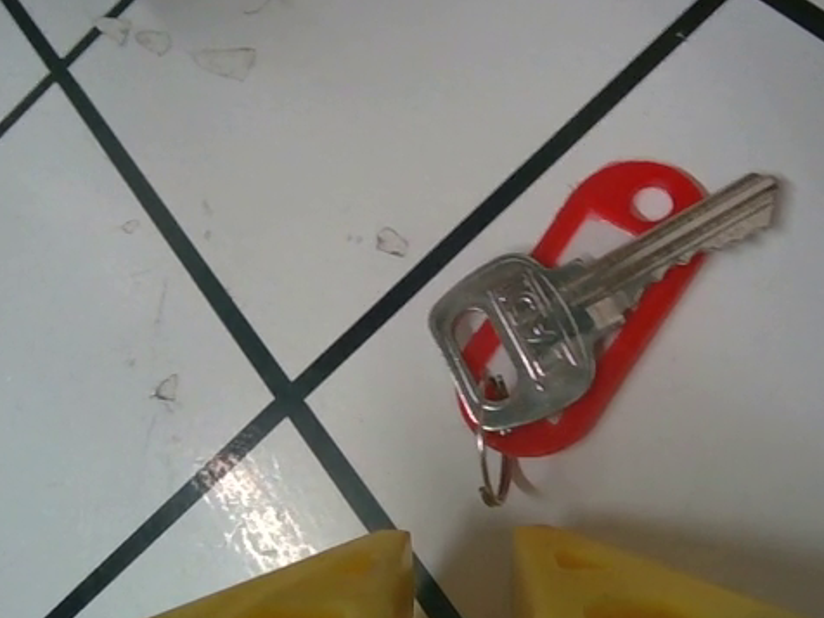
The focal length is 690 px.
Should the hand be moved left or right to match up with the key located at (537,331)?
right
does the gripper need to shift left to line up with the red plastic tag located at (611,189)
No
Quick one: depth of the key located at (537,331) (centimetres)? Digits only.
10.1
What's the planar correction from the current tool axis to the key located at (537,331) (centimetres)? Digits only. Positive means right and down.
[1.1, -2.5]
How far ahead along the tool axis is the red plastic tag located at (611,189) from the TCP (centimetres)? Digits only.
3.4
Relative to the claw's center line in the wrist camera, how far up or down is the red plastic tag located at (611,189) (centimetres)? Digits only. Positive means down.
-4.2
